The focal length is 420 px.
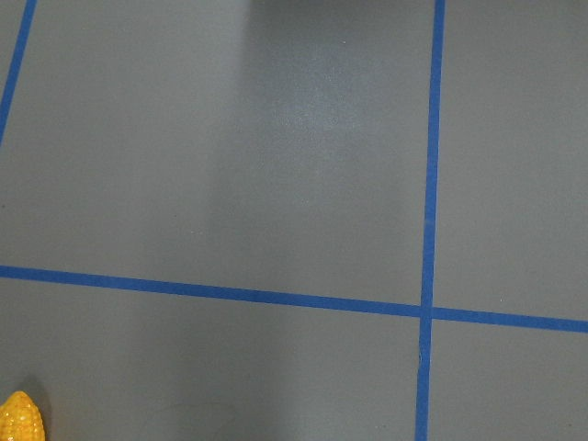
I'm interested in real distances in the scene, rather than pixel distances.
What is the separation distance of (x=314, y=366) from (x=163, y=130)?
249 millimetres

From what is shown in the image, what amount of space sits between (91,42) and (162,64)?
73 mm

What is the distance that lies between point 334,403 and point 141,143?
0.934 feet

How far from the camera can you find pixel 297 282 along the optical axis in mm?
369

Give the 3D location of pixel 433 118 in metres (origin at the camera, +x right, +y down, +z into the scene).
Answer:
(0.130, -0.094, 0.395)

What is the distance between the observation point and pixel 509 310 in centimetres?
36.7

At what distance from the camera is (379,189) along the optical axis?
0.383 m

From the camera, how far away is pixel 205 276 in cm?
36.8

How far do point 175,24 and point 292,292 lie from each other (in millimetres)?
279

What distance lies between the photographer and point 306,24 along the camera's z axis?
0.410 metres

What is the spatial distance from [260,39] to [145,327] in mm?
285

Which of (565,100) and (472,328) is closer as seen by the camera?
(472,328)

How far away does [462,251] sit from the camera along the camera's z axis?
375mm

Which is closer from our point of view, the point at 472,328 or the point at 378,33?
the point at 472,328

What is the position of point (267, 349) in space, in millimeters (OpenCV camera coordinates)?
(-22, 111, 359)

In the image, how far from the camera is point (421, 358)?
1.179ft

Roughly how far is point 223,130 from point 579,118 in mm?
333

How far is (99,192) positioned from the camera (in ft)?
1.246

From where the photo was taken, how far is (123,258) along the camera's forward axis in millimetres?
370

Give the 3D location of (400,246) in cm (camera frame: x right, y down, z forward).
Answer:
(9.4, 2.5, 37.5)

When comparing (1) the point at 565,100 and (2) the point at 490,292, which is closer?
(2) the point at 490,292
